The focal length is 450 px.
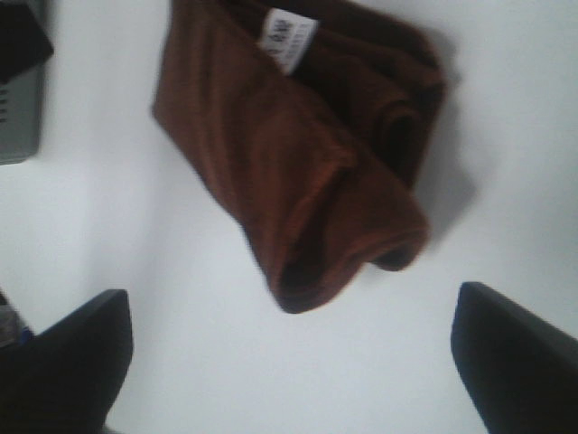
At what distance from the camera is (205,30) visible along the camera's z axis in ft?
0.678

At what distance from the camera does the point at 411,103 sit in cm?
18.9

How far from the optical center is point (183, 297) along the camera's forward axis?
37.2 cm

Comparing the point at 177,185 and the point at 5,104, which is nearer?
the point at 177,185

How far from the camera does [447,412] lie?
0.228 m

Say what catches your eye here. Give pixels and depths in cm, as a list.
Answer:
- towel (299, 164): 17.2 cm

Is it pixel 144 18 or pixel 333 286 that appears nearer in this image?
pixel 333 286

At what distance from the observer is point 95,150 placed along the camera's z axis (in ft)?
1.423

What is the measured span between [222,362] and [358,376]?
12.6 centimetres

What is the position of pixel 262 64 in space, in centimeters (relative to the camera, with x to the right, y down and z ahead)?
(-1.1, -5.6, 18.6)

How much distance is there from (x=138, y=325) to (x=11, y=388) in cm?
37.7

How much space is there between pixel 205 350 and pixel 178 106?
8.23 inches

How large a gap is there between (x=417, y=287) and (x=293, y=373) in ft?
0.379

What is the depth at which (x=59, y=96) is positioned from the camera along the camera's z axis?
18.52 inches

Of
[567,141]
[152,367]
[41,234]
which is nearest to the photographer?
[567,141]

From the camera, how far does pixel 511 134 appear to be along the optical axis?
19.3 centimetres

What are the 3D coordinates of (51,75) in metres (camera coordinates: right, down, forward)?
(-0.248, -0.131, 0.476)

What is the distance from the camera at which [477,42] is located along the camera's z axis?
197 mm
